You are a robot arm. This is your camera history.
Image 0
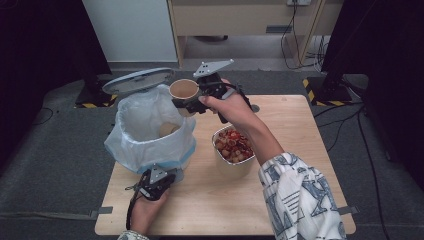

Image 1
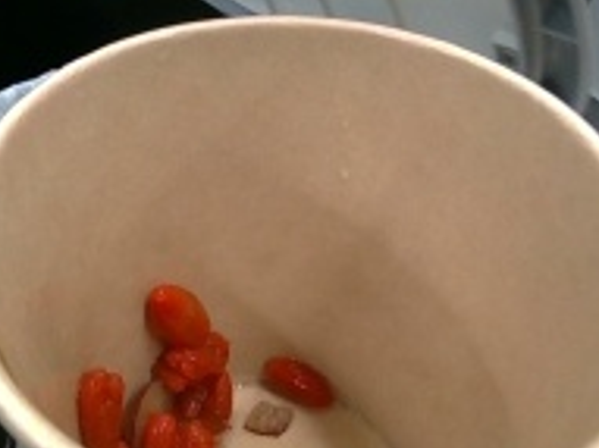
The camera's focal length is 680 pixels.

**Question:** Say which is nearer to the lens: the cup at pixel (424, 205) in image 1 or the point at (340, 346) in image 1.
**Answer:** The cup at pixel (424, 205) in image 1

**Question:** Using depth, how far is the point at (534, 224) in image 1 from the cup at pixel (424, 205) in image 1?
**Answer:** 25 millimeters

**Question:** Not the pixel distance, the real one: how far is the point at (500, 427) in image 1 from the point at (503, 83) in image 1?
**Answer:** 48 millimeters

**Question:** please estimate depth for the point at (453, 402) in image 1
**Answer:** 120 millimeters

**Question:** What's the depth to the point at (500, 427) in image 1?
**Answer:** 101 millimeters

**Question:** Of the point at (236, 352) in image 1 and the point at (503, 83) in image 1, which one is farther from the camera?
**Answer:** The point at (236, 352) in image 1

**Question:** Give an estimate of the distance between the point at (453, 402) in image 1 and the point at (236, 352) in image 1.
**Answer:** 57 millimeters

